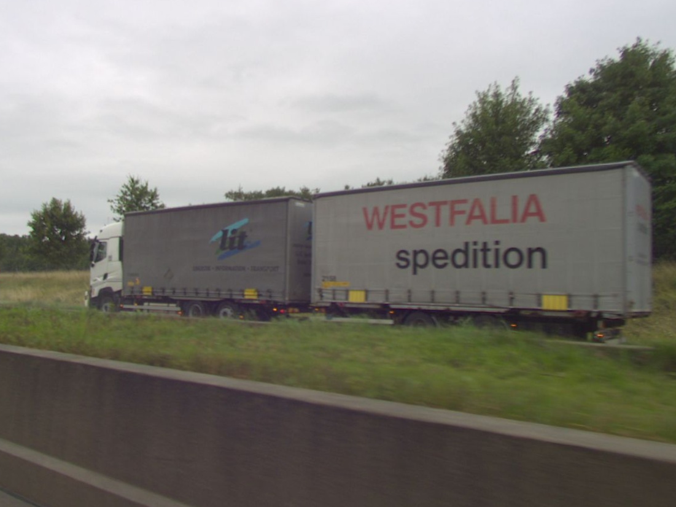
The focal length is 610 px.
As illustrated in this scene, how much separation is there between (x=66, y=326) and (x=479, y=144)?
37145 millimetres

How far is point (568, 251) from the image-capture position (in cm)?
1412

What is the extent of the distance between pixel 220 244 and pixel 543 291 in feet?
32.0

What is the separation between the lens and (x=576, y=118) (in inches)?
1474

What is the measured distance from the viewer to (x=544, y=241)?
14.4 m

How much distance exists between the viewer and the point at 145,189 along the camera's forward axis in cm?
5802

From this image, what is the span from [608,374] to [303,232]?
14.0 metres

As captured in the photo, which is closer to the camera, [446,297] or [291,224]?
[446,297]

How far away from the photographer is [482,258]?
15.0 m

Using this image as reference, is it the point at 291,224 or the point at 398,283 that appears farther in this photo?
the point at 291,224

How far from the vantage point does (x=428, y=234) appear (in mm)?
15791

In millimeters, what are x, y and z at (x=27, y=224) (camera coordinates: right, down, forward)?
(-37174, -3406, 68905)

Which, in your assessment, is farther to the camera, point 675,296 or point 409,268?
point 409,268

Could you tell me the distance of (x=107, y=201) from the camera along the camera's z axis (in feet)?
189

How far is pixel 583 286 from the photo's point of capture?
550 inches

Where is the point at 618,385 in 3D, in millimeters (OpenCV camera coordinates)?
(1541, 719, 3728)

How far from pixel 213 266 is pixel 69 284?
3259cm

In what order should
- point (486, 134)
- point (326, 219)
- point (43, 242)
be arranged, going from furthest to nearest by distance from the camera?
point (43, 242) → point (486, 134) → point (326, 219)

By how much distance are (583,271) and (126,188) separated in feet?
170

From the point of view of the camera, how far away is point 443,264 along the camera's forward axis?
15561 millimetres

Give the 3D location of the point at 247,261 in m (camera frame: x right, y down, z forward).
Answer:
(-2.84, 0.23, 18.82)

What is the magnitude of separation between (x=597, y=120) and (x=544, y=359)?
118ft

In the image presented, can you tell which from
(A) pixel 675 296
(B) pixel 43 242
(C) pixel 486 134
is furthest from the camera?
(B) pixel 43 242
